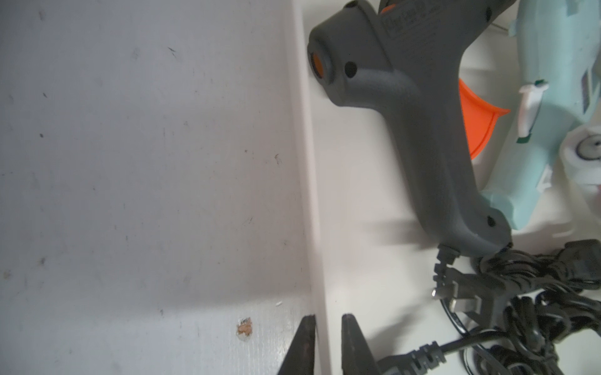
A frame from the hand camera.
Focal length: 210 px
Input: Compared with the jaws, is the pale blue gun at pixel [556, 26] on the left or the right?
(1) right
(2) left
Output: 1
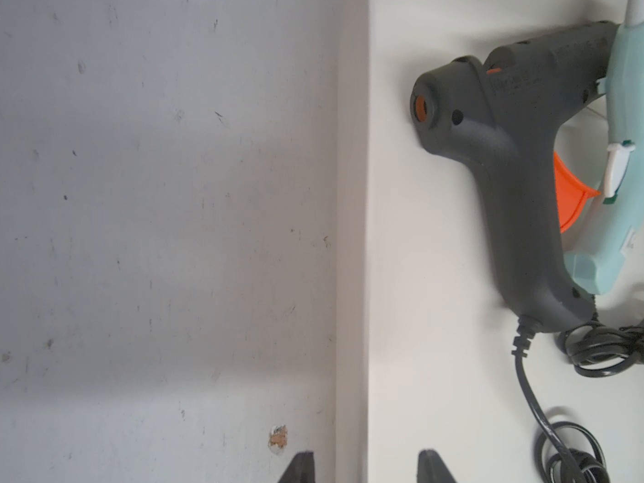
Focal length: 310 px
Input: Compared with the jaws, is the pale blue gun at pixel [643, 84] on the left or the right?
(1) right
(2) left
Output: 1
